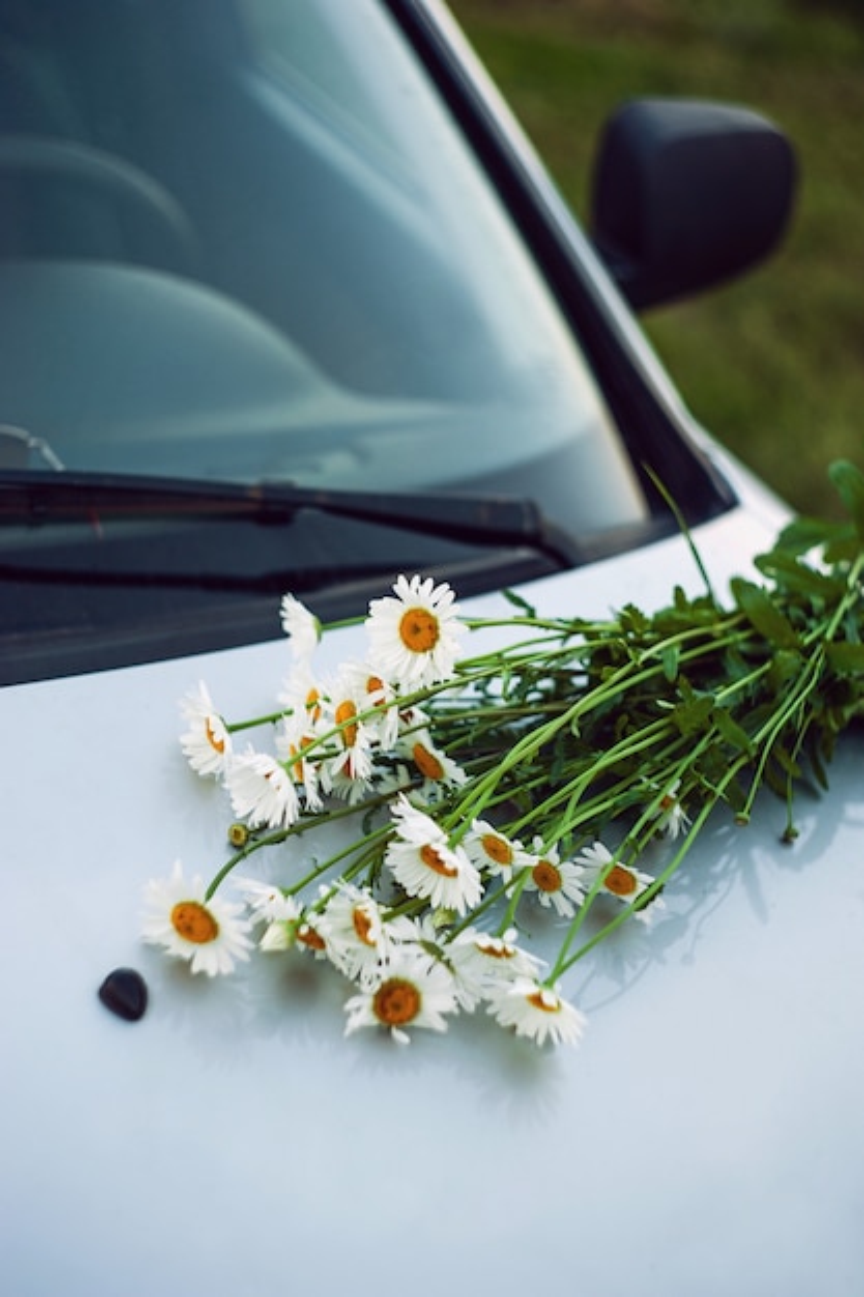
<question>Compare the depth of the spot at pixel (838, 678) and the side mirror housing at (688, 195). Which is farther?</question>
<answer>The side mirror housing at (688, 195)</answer>
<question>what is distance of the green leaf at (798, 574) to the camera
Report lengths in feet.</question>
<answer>Approx. 5.3ft</answer>
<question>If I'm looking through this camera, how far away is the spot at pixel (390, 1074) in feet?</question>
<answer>Approx. 4.5ft</answer>
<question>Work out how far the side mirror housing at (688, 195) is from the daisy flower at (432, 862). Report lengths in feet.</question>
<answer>Approx. 3.1ft</answer>
